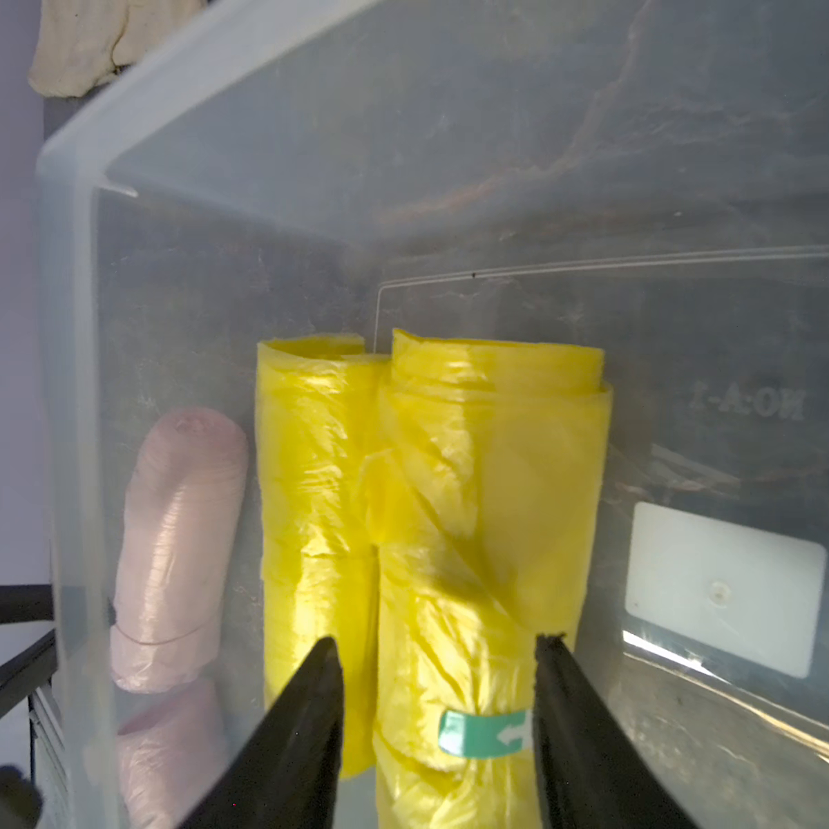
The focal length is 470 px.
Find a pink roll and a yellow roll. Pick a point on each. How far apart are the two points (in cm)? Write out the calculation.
Pink roll: at (188, 481), depth: about 20.8 cm
Yellow roll: at (487, 473), depth: about 9.7 cm
Gap in the image plane: about 12.2 cm
Depth gap = 20.8 - 9.7 = 11.1 cm
Distance = sqrt(gap in the image plane^2 + depth gap^2) = sqrt(12.2^2 + 11.1^2) = 16.5 cm
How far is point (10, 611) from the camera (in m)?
0.151
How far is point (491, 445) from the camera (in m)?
0.097
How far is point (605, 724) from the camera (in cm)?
7.2
